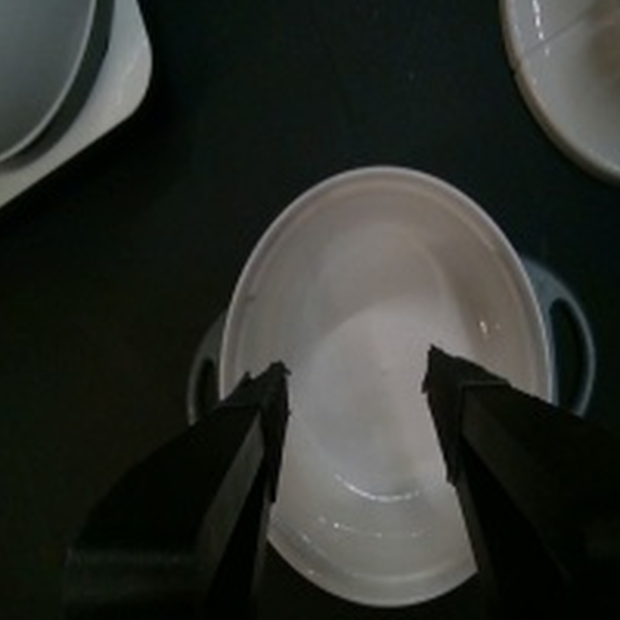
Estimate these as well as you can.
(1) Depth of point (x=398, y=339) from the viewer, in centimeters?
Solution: 21.5 cm
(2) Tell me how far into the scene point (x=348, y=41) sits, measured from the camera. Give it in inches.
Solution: 9.0 in
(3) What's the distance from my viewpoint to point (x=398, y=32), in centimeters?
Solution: 22.4 cm
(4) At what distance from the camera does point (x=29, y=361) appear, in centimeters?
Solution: 25.0 cm
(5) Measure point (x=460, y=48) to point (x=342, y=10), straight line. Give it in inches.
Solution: 2.2 in
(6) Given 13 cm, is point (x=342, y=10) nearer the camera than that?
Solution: Nope
